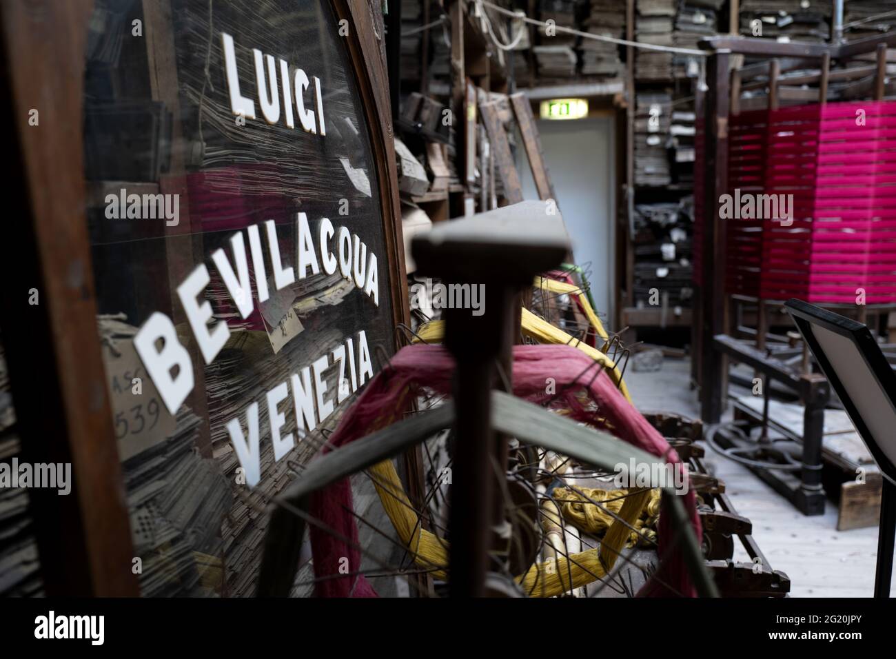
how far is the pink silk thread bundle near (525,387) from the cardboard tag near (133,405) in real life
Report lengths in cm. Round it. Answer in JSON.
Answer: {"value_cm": 54}
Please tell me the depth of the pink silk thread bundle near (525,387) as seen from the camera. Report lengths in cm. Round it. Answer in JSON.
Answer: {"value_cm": 148}
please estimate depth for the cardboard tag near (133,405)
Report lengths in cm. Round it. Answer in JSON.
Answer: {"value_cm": 139}
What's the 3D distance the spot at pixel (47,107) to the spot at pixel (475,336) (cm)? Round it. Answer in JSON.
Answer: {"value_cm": 54}
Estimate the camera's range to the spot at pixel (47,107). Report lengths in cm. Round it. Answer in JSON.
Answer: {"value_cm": 114}
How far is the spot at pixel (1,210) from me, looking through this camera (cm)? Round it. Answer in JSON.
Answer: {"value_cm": 111}
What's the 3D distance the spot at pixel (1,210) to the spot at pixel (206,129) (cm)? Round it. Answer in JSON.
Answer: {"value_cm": 58}
